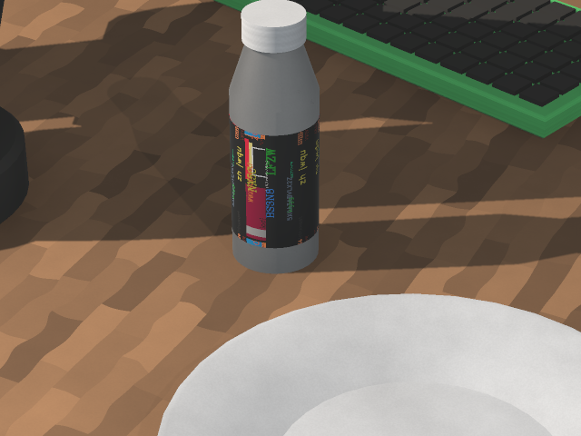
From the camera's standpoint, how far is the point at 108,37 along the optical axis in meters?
1.08

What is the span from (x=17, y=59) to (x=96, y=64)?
48 millimetres

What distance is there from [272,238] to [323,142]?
0.440ft

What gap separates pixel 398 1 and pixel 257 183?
0.29 m

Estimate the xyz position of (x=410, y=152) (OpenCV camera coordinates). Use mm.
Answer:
(66, -36, 958)

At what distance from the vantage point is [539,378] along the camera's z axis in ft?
2.52

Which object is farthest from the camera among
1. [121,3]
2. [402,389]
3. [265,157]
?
[121,3]

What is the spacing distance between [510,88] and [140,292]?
264 mm

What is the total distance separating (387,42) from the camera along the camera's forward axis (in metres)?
1.04

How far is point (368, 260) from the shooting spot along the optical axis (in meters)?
0.87

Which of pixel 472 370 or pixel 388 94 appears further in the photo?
pixel 388 94

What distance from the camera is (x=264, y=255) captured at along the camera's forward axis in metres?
0.85

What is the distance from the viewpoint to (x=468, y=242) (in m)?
0.88

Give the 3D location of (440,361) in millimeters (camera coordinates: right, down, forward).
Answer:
(67, 64, 783)

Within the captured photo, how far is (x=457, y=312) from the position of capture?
2.622ft

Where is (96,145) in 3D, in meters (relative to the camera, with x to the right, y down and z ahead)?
(-0.107, -0.040, 0.964)

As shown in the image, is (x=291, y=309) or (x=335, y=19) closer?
(x=291, y=309)

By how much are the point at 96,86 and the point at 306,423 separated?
33.9 centimetres

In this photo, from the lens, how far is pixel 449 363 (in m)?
0.78

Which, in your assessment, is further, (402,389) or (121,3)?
(121,3)

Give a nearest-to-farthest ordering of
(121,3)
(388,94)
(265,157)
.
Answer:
1. (265,157)
2. (388,94)
3. (121,3)

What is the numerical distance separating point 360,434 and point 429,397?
4.0 centimetres

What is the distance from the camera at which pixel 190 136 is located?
973 mm
